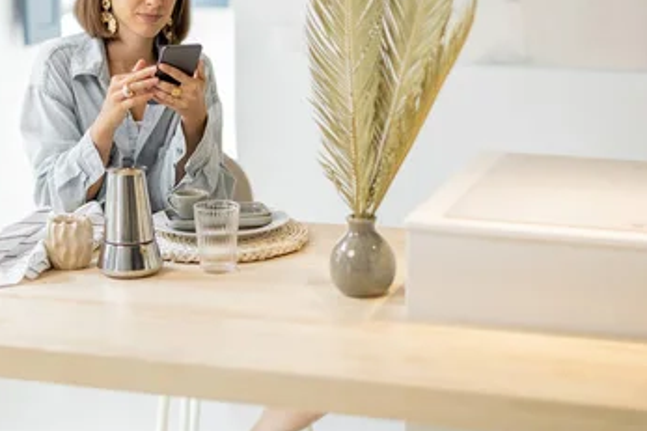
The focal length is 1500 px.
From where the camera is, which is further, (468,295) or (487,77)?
(487,77)

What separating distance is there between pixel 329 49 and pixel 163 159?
1098 millimetres

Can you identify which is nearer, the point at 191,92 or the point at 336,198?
the point at 191,92

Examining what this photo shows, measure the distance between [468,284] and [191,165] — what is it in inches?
44.0

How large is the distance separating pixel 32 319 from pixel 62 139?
1037 millimetres

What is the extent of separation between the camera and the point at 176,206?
2.76 m

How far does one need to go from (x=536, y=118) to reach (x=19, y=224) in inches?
86.3

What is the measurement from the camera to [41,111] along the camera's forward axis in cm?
325

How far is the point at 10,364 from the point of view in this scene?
7.09 ft

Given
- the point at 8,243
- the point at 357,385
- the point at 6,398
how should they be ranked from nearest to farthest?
the point at 357,385 → the point at 8,243 → the point at 6,398

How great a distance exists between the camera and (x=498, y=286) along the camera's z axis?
2235 mm

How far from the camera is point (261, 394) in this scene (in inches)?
81.3

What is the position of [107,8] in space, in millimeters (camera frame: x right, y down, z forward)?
(-481, -461, 3316)

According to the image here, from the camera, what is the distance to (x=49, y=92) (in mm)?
3256

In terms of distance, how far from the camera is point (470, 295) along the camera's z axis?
2.26 metres

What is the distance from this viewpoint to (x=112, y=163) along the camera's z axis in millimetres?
3329

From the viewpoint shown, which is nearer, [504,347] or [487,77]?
[504,347]

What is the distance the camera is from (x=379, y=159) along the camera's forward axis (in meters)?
2.37

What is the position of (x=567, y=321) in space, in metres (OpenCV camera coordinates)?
(0.36, 0.16, 2.22)

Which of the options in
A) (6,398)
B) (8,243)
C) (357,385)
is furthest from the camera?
(6,398)

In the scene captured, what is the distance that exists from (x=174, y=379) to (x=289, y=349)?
17 centimetres

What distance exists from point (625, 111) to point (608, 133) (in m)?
0.08

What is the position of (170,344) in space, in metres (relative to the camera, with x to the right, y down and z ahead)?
(-0.22, 0.19, 2.16)
